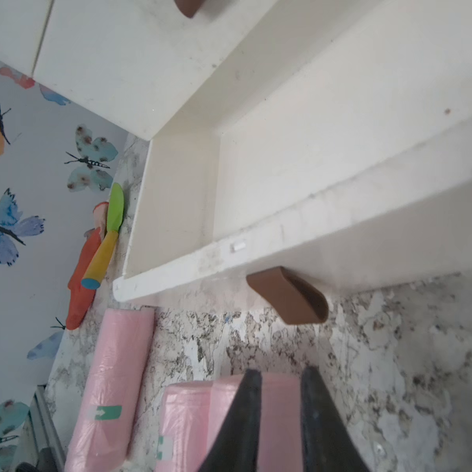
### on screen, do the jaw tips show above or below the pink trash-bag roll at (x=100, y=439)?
Above

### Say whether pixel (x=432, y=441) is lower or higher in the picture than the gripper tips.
Lower

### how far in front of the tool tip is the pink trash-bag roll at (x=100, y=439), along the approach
6.8 centimetres

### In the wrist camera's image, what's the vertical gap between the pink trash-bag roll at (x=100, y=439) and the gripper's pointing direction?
Down 16.5 centimetres

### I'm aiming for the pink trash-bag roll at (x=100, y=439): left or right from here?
Left

